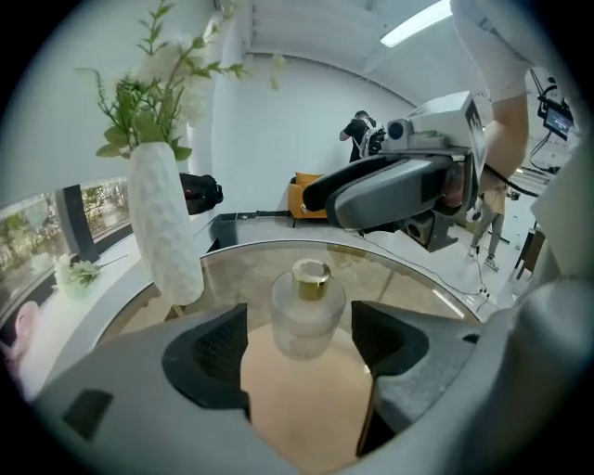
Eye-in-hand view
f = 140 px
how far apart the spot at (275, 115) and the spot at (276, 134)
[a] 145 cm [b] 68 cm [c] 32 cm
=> c
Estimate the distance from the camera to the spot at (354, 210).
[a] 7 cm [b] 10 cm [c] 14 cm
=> a
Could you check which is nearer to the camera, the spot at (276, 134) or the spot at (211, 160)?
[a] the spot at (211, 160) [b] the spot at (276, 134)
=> a
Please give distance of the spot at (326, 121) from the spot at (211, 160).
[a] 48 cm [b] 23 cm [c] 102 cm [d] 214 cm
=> d
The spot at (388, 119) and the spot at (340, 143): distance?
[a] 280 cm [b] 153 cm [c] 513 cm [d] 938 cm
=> b
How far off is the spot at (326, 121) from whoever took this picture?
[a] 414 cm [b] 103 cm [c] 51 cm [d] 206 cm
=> d
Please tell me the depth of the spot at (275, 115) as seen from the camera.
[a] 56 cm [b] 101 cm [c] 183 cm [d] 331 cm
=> c
